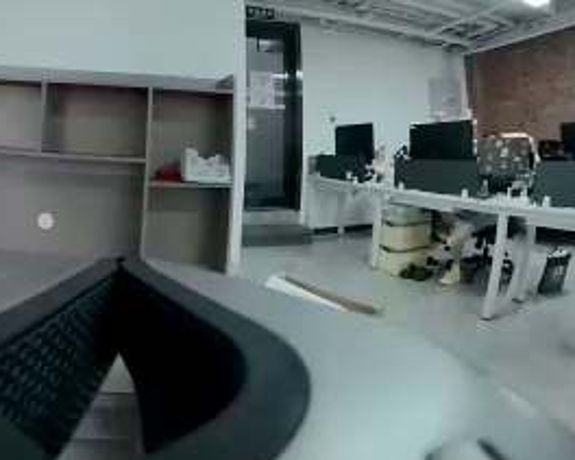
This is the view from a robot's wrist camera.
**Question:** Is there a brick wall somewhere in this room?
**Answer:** Yes, there is a reddish-brown brick wall at the back right.

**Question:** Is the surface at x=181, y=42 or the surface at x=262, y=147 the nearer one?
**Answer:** the surface at x=181, y=42

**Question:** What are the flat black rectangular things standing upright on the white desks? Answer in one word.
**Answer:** Monitors

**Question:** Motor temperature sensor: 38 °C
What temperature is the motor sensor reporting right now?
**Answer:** The motor temperature sensor reads 38 °C.

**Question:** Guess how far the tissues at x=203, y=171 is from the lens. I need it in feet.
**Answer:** 3.0 feet

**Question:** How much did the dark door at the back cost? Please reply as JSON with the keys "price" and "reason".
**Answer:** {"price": null, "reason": "The photo can't show what the door cost."}

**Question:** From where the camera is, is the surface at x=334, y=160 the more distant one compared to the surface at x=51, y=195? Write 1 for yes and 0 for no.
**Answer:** 1

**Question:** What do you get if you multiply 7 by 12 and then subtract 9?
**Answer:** It comes to 75.

